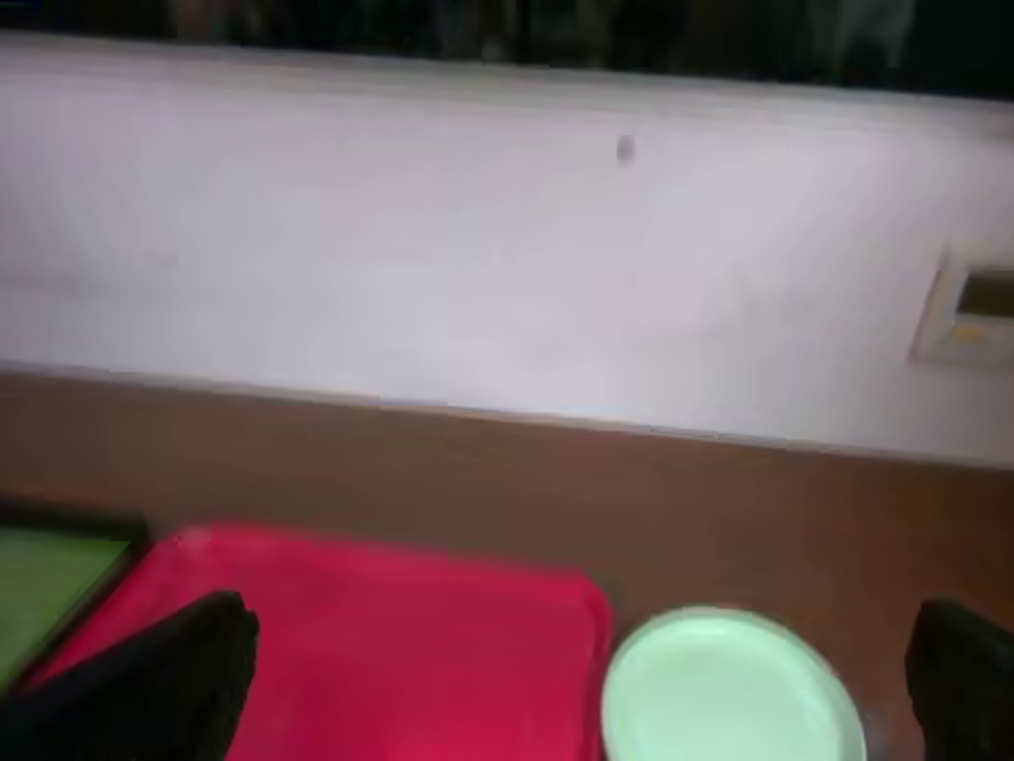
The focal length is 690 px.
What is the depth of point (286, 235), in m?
0.778
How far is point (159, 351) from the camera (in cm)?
87.7
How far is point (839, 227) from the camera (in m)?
0.717
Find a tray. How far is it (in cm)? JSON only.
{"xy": [364, 622], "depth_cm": 57.7}
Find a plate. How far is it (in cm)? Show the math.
Position in the image: (727, 688)
Edge pixels: (605, 683), (843, 683)
Size in the image = 843 − 605 = 238 px
Actual size ≈ 18.5 cm
Depth = focal length × actual size ÷ size in the image = 690 × 18.5 ÷ 238 = 53.6 cm
